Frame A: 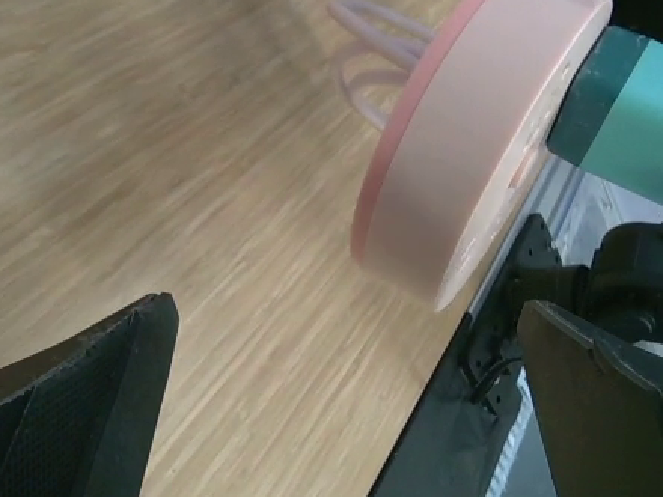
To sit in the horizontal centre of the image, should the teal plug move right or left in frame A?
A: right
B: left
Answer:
B
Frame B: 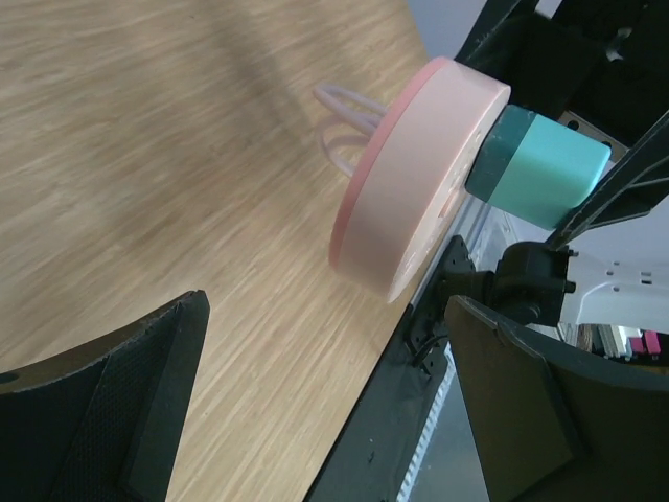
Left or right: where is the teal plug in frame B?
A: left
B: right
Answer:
B
